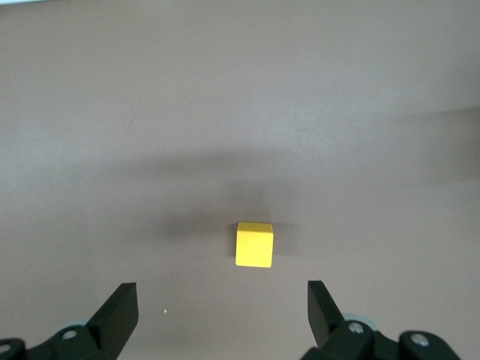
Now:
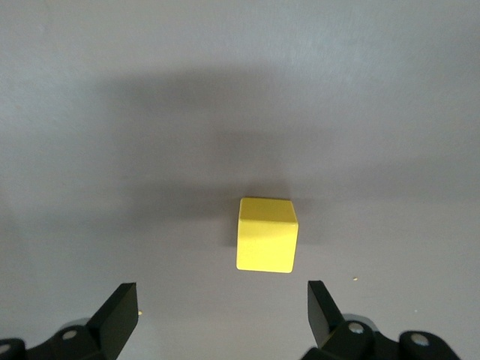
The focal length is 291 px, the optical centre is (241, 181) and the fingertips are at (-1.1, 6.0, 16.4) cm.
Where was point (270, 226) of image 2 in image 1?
[256, 234]
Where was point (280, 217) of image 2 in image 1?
[262, 229]
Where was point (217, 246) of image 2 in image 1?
[223, 253]
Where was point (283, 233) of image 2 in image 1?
[264, 239]
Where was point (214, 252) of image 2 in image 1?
[221, 257]
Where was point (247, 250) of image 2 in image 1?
[242, 251]
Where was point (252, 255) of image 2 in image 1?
[245, 254]
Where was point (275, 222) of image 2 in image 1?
[259, 232]
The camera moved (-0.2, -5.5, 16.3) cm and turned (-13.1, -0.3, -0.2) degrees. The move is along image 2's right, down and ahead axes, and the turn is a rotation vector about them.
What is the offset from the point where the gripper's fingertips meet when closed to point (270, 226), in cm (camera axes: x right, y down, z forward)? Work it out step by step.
Same point in image 1: (256, 234)
Lens distortion: small
Corrected for the turn = (256, 234) rotated by (13.1, 0.3, 0.2) degrees = (257, 167)
Shift in y = 167 − 226 = -59 px
Pixels from centre = 167 − 181 = -14 px
Depth = (focal length × move down − pixels from centre × move ahead) ÷ shift = (291 × (-5.5) − (-14) × 16.3) ÷ (-59) = (-1600.5 − (-228.2)) ÷ (-59) = -1372.3 ÷ (-59) = 23.3 cm
Right of the camera = (x − centre x) × depth ÷ focal length = (270 − 241) × 23.3 ÷ 291 = 2.3 cm
Down from the camera = (y − centre y) × depth ÷ focal length = (226 − 181) × 23.3 ÷ 291 = 3.6 cm
Offset = (right, down, depth) − fingertips = (2.3, 3.6, 23.3) − (-1.1, 6.0, 16.4) = (3.4, -2.4, 6.9) cm
Between the fingers? no
